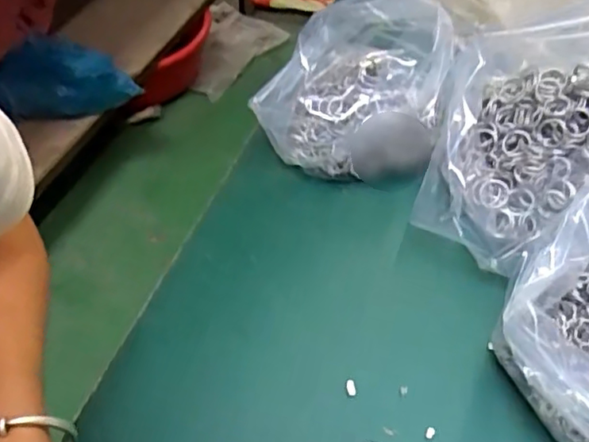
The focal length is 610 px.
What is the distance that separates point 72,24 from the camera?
154.6 centimetres

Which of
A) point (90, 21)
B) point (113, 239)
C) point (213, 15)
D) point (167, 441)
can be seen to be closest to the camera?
point (167, 441)

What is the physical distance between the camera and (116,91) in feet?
4.029

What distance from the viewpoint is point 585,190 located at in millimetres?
366

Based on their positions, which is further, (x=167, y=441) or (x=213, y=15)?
(x=213, y=15)

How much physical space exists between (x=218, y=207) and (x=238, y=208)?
0.016 metres

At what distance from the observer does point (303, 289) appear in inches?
17.67

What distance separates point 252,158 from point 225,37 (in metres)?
1.295

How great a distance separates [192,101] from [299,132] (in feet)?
3.766

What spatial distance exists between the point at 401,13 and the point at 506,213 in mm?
168

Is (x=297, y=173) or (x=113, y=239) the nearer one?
(x=297, y=173)

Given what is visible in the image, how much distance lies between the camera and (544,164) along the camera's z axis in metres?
0.451

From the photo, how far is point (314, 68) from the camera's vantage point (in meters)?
0.501

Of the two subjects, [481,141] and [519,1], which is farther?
[519,1]

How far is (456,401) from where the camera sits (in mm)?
392

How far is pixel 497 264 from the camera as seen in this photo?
0.435 m

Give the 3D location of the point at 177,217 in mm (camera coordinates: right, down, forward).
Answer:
(-266, -5, 1415)

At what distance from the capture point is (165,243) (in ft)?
4.452

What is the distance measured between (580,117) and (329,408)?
286 mm

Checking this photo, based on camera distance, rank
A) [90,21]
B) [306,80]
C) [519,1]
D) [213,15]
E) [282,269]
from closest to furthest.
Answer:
[282,269], [306,80], [519,1], [90,21], [213,15]

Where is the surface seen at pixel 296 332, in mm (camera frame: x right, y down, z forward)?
(2, 79, 426)

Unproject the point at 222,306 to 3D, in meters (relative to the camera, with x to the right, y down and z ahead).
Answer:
(-0.051, 0.061, 0.432)

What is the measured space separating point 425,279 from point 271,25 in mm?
1368
